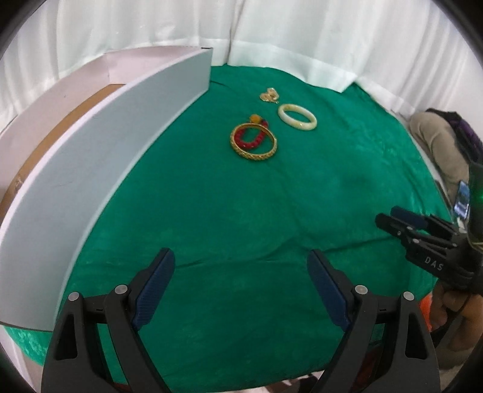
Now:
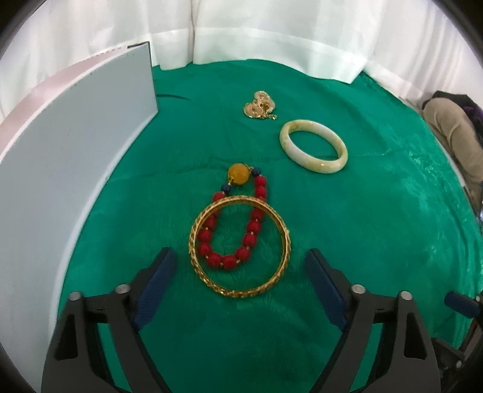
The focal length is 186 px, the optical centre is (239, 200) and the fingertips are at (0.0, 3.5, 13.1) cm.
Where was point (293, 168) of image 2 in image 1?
[283, 125]
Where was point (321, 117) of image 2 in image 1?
[306, 106]
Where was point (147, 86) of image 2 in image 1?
[207, 73]
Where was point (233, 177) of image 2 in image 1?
[251, 121]
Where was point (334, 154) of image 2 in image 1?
[308, 122]
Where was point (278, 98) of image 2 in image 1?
[282, 94]
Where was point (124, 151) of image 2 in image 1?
[181, 112]
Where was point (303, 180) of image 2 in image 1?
[288, 131]
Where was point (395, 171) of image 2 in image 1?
[353, 140]
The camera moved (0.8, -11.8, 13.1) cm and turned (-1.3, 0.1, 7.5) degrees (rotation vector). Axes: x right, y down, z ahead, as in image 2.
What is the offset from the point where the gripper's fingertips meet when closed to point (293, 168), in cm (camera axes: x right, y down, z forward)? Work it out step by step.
Match in image 1: (283, 125)
Lens distortion: too large to triangulate
Depth: about 16.4 cm
Right of the camera: about 5.0 cm
Down from the camera: about -2.9 cm
From the fingertips = (right, down, depth) - fingertips = (5.0, -2.9, 16.4) - (0.0, 3.5, 13.1) = (5.0, -6.4, 3.3) cm
Between the fingers? no
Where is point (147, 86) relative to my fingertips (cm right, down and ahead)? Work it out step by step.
Match in image 1: (207, 73)
Lens distortion: too large to triangulate
Depth: about 16.1 cm
Right of the camera: about -10.2 cm
Down from the camera: about -12.8 cm
From the fingertips = (right, down, depth) - fingertips = (-10.2, -12.8, 16.1) - (0.0, 3.5, 13.1) = (-10.2, -16.3, 3.0) cm
Between the fingers? no
